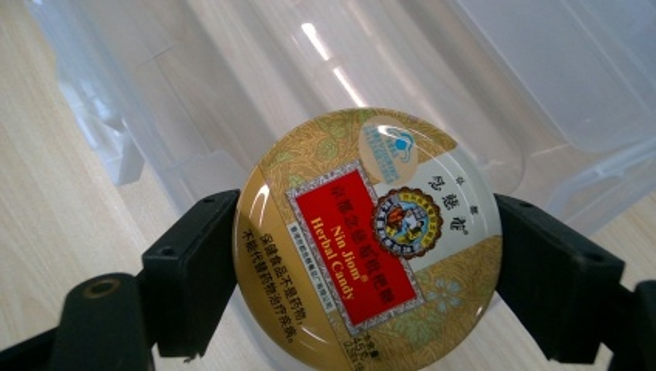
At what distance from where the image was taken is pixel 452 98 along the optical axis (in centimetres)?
23.5

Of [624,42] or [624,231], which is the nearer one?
[624,231]

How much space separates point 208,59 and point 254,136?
0.217ft

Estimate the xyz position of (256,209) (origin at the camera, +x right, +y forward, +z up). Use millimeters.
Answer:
(-16, 75, -5)

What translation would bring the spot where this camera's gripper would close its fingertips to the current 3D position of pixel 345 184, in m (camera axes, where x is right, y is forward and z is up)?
(-0.005, -0.038, 0.007)

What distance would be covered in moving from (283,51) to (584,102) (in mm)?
216

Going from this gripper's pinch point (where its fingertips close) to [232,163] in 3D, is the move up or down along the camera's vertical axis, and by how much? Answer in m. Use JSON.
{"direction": "up", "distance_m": 0.021}

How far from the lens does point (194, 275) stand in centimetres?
6.5

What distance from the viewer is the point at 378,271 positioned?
73 millimetres

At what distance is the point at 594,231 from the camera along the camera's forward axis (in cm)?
22.3

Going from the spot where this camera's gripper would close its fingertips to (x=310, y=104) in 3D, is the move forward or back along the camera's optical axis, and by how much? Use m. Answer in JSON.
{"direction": "forward", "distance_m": 0.119}

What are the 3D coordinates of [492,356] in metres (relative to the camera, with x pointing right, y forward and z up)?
(0.103, 0.207, -0.107)

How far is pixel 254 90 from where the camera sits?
23.2cm

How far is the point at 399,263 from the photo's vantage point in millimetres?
73

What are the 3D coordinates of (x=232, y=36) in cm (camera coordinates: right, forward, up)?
(-6.7, 23.8, 10.6)

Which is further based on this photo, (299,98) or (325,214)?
(299,98)

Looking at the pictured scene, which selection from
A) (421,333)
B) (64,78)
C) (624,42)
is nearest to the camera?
(421,333)

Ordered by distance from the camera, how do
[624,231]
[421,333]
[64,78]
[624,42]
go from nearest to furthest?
1. [421,333]
2. [64,78]
3. [624,231]
4. [624,42]

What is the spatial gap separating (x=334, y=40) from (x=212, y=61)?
3.44 inches

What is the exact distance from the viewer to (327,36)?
0.788 feet

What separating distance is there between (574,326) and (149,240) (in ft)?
0.718

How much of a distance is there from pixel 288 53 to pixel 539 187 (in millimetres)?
196

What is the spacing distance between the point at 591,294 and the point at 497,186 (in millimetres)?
178

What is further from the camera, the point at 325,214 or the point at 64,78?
the point at 64,78

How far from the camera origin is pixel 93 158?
0.724 ft

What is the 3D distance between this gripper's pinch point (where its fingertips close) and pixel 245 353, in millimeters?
144

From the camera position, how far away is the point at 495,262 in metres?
0.073
